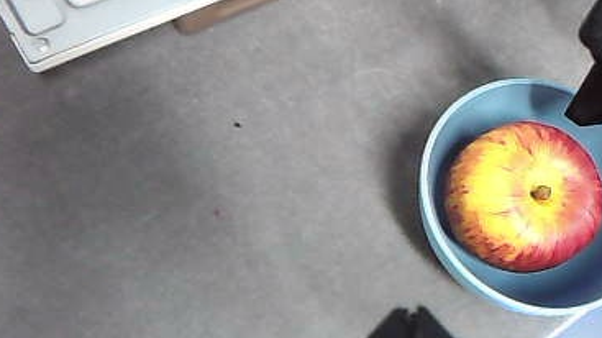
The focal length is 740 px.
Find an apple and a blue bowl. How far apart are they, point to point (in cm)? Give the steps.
Apple: at (525, 192), depth ≈ 34.8 cm
Blue bowl: at (584, 283), depth ≈ 36.8 cm
Gap across the image ≈ 5.5 cm
Depth gap = 36.8 − 34.8 = 2.0 cm
Distance = √(gap across the image² + depth gap²) = √(5.5² + 2.0²) = 5.9 cm
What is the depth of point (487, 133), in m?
0.362
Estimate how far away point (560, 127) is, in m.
0.396
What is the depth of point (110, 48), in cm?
39.1
